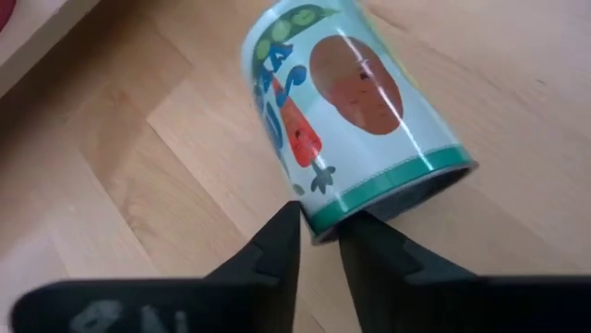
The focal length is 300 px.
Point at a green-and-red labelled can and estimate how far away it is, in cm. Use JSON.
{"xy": [372, 154], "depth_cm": 8.4}
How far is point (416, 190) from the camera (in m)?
0.11
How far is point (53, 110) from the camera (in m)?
0.22
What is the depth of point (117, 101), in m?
0.20
